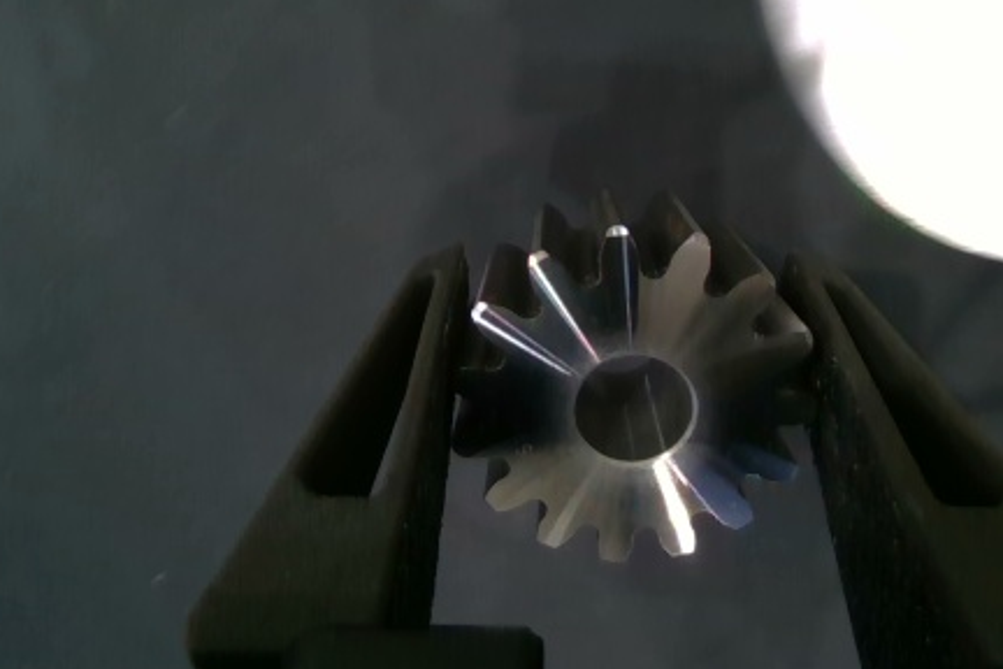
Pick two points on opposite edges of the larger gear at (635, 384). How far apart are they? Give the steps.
Actual span ≈ 5.4 cm
Edge pixels: (619, 561), (652, 202)
Span in the image = √((652 - 619)² + (561 - 202)²) = 361 px
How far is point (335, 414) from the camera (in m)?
0.09
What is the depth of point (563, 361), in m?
0.10
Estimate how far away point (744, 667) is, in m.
0.20
